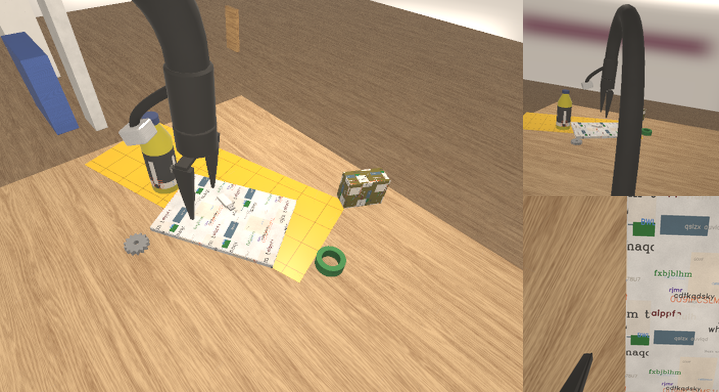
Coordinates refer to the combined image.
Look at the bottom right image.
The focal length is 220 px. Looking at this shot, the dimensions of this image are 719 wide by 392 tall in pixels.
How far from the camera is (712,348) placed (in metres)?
0.218

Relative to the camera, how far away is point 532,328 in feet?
0.784

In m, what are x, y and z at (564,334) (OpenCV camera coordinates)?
(-0.058, 0.042, 0.238)

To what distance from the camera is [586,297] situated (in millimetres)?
222

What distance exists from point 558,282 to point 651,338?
0.105m

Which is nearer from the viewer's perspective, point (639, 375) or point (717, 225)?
point (717, 225)

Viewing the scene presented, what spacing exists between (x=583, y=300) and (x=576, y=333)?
3.9cm

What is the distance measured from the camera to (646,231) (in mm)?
186

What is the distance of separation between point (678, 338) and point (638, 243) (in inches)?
3.92

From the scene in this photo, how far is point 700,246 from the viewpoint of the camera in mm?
186

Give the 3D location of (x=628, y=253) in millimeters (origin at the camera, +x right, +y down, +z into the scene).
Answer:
(6, -35, 194)

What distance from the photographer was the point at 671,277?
197 millimetres

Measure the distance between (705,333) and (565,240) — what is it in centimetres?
15.7

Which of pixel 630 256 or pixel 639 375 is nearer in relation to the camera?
pixel 630 256

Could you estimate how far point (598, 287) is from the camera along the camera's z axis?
0.218m

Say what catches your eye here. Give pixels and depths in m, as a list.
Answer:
- book (704, 279): 0.195 m

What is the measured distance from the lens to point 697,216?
17.8 cm
